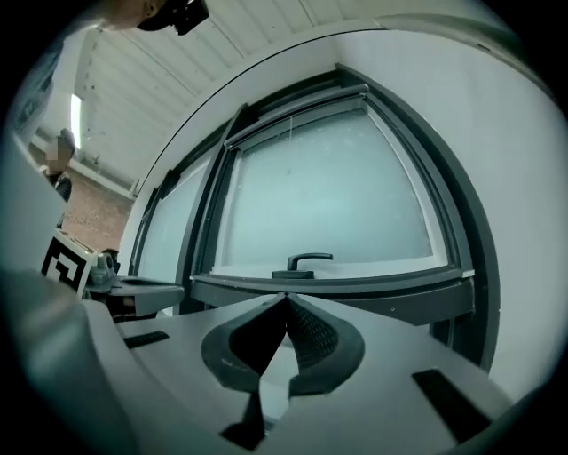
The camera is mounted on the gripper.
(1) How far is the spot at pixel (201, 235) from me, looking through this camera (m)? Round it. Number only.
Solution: 0.52
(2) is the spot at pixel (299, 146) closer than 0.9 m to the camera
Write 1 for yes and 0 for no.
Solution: 1
